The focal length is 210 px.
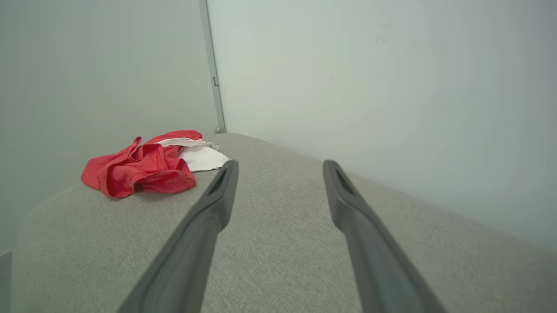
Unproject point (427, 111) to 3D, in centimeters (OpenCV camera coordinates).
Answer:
(32.8, -9.4, 45.9)

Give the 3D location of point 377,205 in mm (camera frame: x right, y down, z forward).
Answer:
(162, 85, 345)

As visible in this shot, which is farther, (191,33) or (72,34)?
(191,33)

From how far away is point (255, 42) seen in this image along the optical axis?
735 mm

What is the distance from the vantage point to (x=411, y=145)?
0.50m

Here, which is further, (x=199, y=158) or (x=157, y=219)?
(x=199, y=158)

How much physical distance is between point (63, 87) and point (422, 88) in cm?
95.8

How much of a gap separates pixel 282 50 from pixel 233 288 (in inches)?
25.62

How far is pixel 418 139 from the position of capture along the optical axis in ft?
1.60

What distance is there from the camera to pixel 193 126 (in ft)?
3.05

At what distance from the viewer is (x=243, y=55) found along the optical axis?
795mm

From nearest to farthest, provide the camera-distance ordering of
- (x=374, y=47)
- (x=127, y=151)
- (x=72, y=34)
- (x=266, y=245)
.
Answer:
(x=266, y=245) < (x=127, y=151) < (x=374, y=47) < (x=72, y=34)

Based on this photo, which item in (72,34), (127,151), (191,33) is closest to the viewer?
(127,151)

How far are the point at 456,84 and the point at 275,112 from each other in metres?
0.51

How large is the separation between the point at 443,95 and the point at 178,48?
85.0 cm

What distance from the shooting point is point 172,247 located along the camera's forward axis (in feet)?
0.21

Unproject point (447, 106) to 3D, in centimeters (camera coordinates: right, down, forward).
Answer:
(35.4, -9.8, 43.1)

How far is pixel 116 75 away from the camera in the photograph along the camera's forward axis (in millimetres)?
681

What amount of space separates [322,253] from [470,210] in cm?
42.5

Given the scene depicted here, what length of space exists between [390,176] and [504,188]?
220 mm

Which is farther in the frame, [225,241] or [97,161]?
[97,161]

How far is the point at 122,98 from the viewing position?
0.71 m

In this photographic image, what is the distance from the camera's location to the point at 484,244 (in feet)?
0.91
